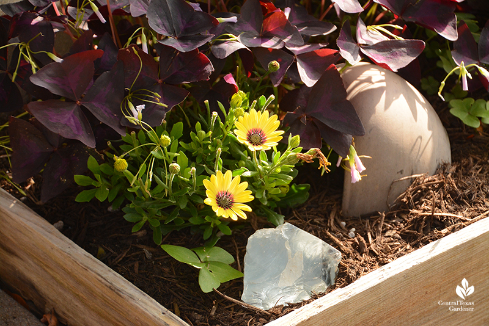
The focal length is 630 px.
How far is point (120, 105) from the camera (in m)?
0.607
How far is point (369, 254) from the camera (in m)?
0.651
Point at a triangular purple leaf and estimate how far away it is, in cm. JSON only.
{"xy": [107, 97], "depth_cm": 60.2}
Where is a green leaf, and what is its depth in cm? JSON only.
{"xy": [183, 255], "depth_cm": 60.7}
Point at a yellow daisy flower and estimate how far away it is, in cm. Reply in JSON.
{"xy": [227, 195], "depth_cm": 56.2}
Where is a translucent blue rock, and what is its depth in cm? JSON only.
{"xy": [286, 267], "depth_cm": 63.3}
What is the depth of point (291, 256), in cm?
63.7
